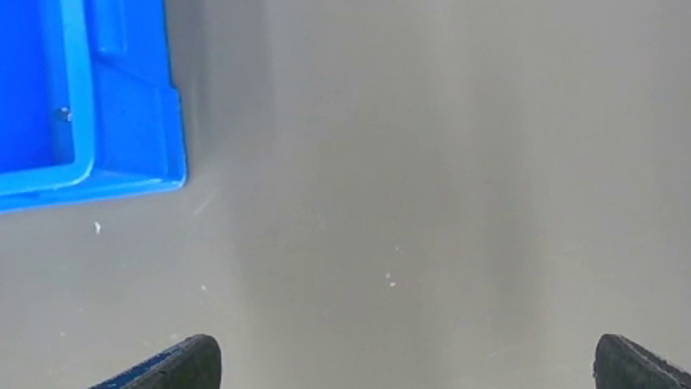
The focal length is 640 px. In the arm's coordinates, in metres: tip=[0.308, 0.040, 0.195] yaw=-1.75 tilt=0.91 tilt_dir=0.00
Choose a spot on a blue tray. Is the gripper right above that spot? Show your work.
Blue tray: at (42, 102)
Going straight down, the gripper lands at: (487, 308)
Offset right in the image ~ -0.258 m
Offset up in the image ~ 0.116 m
Image right, in the arm's axes = (cos(yaw), sin(yaw)) = (cos(-1.75), sin(-1.75)) = (-0.178, -0.984)
Image up, in the arm's axes = (-sin(yaw), cos(yaw)) = (0.984, -0.178)
Move = offset right * image right + offset up * image up = -0.258 * (-0.178, -0.984) + 0.116 * (0.984, -0.178) = (0.160, 0.233) m
Goal = tip + move = (0.308, 0.040) + (0.160, 0.233) = (0.468, 0.273) m
Distance to move = sqrt(0.160**2 + 0.233**2) = 0.283 m
Lined up (within 0.02 m)? 0.283 >= 0.02, so no
